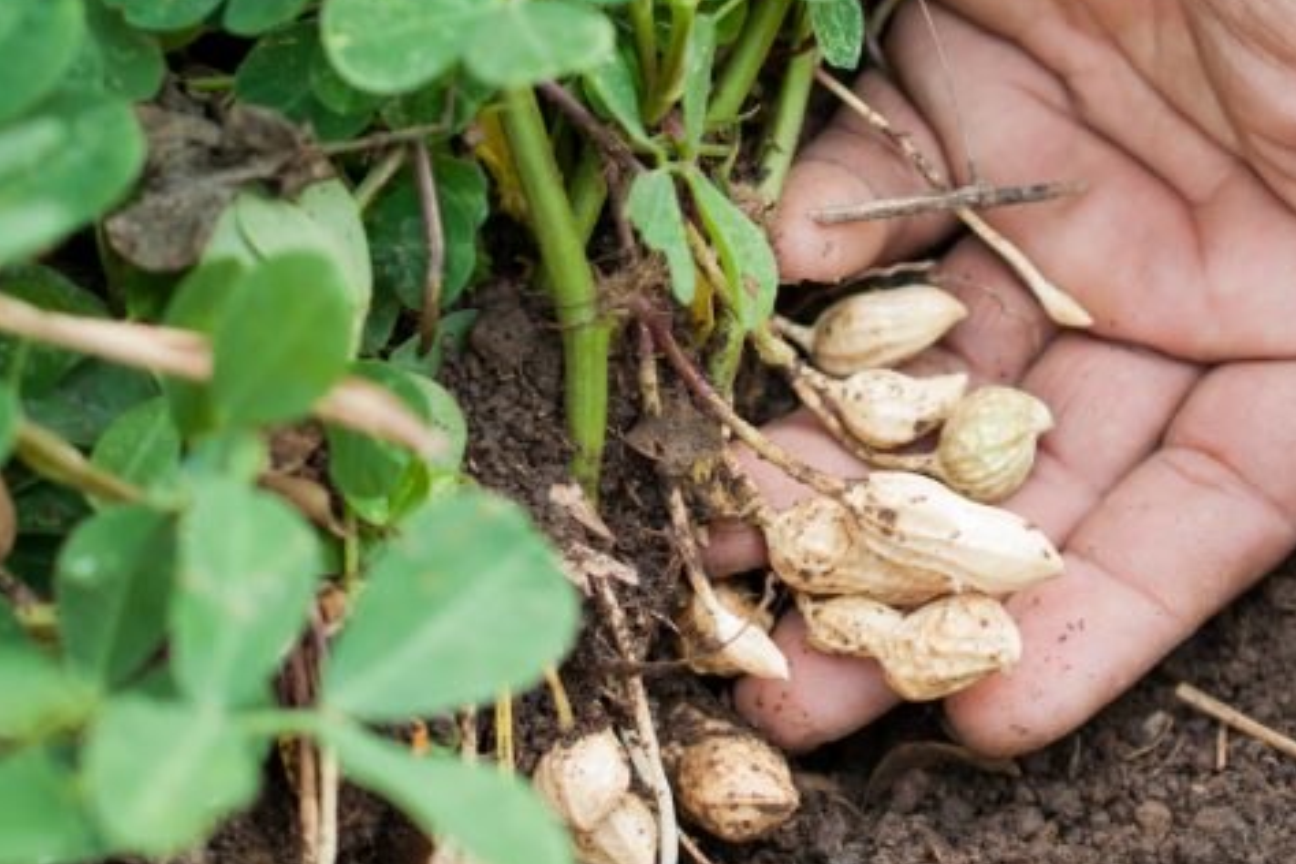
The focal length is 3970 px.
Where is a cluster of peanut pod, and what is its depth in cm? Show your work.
Location: (914, 498)
Opposite edges: (887, 291), (930, 695)
Size in the image = √((930 - 887)² + (695 - 291)²) = 406 px
Actual size ≈ 5.8 cm
Depth = focal length × actual size / size in the image = 3970 × 5.8 / 406 = 56.7 cm
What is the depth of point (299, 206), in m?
0.50
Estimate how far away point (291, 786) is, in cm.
51.6
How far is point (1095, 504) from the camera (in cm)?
59.7
